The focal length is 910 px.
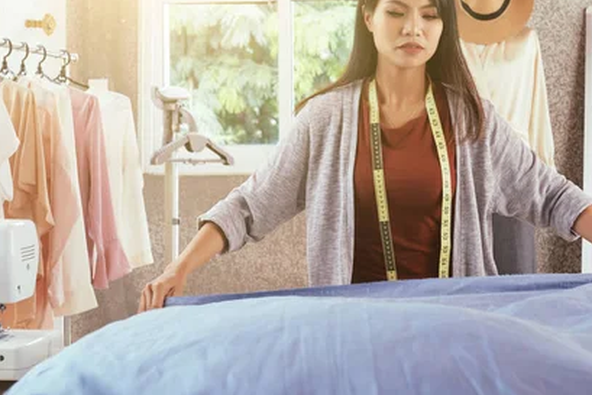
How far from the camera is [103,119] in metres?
3.49

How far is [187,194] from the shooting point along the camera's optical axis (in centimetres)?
395

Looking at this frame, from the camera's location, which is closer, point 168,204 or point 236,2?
point 168,204

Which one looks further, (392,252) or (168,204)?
(168,204)

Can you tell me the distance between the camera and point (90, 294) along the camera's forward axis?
120 inches

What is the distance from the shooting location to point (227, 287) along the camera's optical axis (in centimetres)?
393

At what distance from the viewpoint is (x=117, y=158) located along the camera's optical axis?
349cm

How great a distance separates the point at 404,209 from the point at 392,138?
152 millimetres

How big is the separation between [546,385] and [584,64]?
3339 millimetres

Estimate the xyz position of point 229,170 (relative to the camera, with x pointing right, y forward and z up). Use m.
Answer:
(-0.28, 3.91, 0.12)

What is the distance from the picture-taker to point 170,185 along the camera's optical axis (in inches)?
133

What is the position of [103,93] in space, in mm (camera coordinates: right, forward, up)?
(-751, 3586, 407)

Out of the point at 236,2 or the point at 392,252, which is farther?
the point at 236,2

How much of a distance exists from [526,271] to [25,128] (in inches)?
67.8

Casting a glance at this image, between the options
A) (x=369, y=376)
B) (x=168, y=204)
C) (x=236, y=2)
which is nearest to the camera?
(x=369, y=376)

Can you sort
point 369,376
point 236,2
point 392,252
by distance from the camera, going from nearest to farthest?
1. point 369,376
2. point 392,252
3. point 236,2

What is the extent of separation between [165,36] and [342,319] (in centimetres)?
346

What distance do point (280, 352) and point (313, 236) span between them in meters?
1.20

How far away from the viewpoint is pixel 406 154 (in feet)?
6.05

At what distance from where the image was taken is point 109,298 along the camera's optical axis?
395 cm

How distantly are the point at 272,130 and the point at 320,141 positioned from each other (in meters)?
2.10

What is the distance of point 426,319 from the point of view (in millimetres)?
705

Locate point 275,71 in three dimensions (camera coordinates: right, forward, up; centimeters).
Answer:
(-9, 397, 55)
